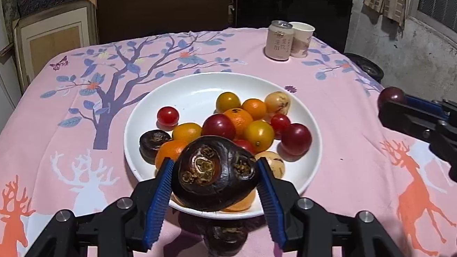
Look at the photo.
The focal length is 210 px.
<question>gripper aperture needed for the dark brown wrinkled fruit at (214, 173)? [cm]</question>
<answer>That'd be about 4.1 centimetres.</answer>
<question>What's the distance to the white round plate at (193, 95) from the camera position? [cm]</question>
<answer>I'd estimate 35.1 centimetres.</answer>
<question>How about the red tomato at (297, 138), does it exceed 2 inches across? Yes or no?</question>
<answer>no</answer>
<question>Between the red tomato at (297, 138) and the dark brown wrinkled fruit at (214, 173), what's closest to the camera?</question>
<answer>I'd say the dark brown wrinkled fruit.</answer>
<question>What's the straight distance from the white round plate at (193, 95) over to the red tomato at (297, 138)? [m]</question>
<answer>Just about 0.181 metres.</answer>
